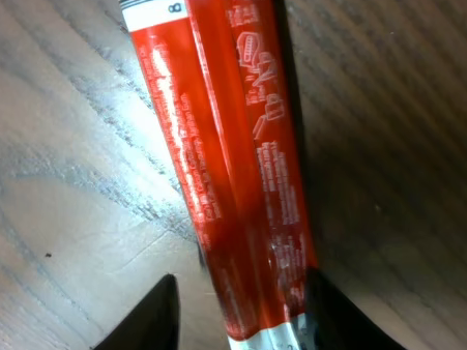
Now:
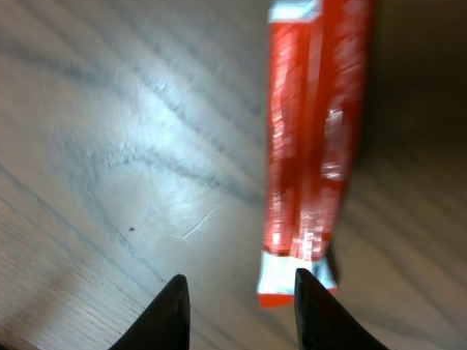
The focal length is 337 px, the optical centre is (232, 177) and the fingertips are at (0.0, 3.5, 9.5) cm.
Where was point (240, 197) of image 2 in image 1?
[183, 234]
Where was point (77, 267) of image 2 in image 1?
out of view
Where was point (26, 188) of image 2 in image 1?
out of view
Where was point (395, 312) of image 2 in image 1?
out of view
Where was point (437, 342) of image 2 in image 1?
out of view
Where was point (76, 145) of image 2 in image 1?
out of view
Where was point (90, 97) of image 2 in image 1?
out of view
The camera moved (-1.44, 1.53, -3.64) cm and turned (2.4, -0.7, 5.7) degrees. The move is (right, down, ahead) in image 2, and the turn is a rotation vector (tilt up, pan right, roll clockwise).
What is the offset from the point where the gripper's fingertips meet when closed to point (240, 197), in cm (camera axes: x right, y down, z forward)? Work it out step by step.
Same point in image 1: (183, 234)
Lens distortion: small
Corrected for the turn = (183, 234) rotated by (-2.4, 0.7, -5.7) degrees = (193, 253)
Disparity in y = 253 - 197 = 56 px
Pixels from centre = 253 - 177 = 76 px
Depth = (focal length * move down - pixels from centre * move ahead) / disparity = (337 * 1.53 - 76 * (-3.64)) / 56 = (515.61 - (-276.64)) / 56 = 792.25 / 56 = 14.1 cm
Right of the camera = (x - centre x) * depth / focal length = (240 - 232) * 14.1 / 337 = 0.3 cm
Down from the camera = (y - centre y) * depth / focal length = (197 - 177) * 14.1 / 337 = 0.8 cm
Offset = (right, down, depth) - fingertips = (0.3, 0.8, 14.1) - (0.0, 3.5, 9.5) = (0.3, -2.7, 4.6) cm
Would the fingertips close on that exact spot? no
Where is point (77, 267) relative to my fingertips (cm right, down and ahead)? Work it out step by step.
Same point in image 1: out of view, so can't triangulate
Depth by eye ≈ 17.4 cm
Right of the camera = (x - centre x) * depth / focal length = (77 - 232) * 17.4 / 337 = -8.0 cm
Down from the camera = (y - centre y) * depth / focal length = (267 - 177) * 17.4 / 337 = 4.6 cm
Offset = (right, down, depth) - fingertips = (-8.0, 4.6, 17.4) - (0.0, 3.5, 9.5) = (-8.0, 1.1, 7.9) cm
Would the fingertips close on that exact spot? no
